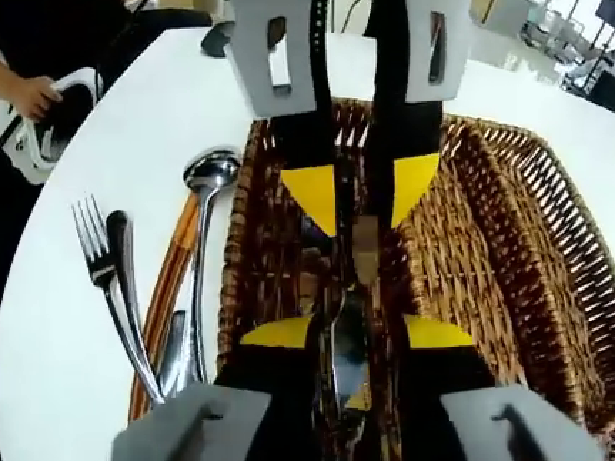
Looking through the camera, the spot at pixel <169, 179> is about 21.4 cm away.
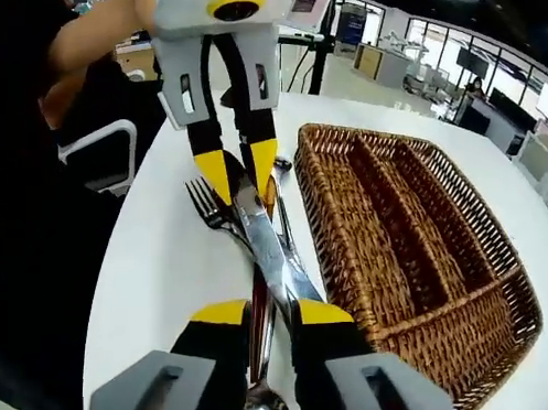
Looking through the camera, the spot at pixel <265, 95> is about 15.1 cm away.
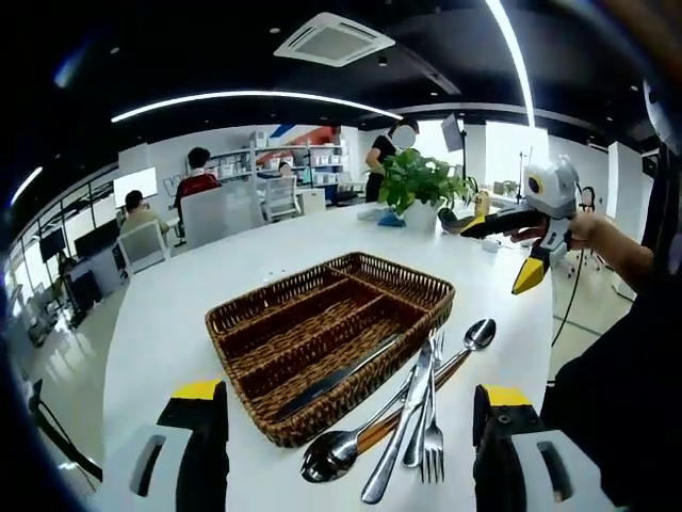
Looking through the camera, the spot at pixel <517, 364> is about 24.3 cm away.
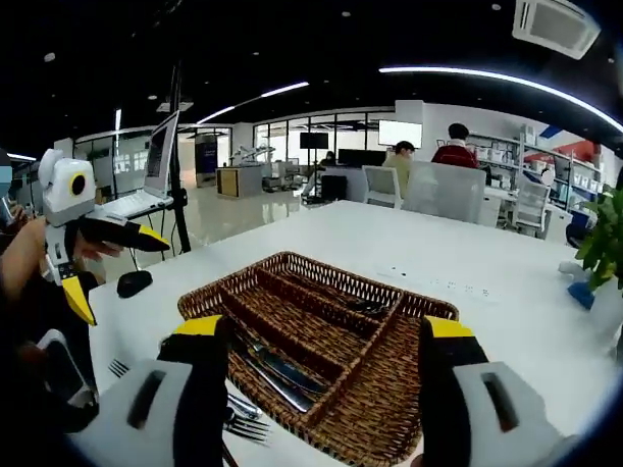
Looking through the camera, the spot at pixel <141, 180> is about 371.3 cm away.
